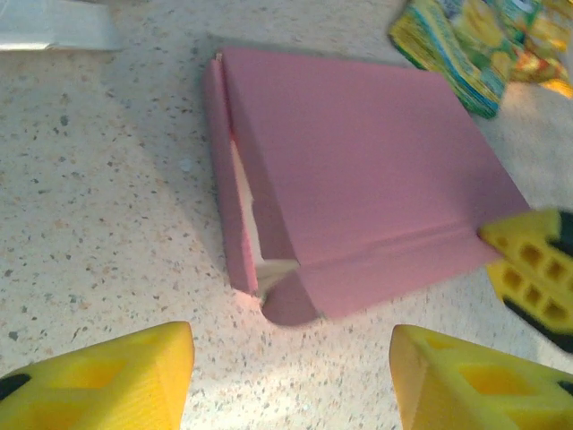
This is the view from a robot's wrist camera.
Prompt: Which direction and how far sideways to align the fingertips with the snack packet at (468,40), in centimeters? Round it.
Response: 16 centimeters right

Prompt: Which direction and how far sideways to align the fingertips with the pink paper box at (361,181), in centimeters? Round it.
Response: 4 centimeters right

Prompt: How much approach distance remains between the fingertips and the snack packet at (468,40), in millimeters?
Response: 278 millimeters

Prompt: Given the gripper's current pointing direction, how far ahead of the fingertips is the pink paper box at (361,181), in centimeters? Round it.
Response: 11 centimeters

